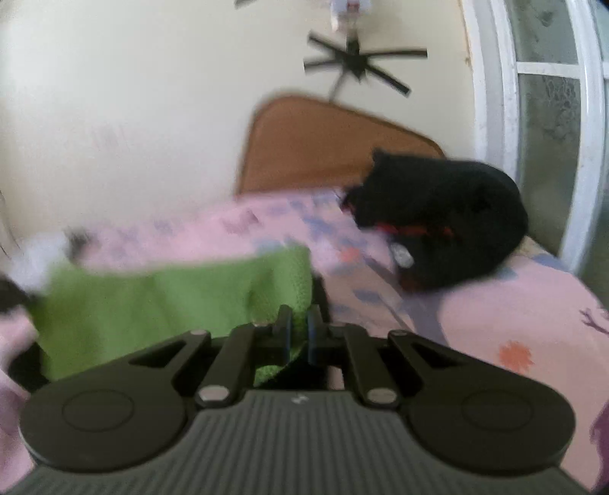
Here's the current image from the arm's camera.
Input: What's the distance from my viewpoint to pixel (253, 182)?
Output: About 52.6 cm.
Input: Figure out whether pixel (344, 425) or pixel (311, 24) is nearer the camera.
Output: Pixel (344, 425).
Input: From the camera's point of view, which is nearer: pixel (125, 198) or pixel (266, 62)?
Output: Pixel (266, 62).
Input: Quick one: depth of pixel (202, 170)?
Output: About 51.8 cm.
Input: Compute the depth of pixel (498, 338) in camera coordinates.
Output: About 17.3 cm.
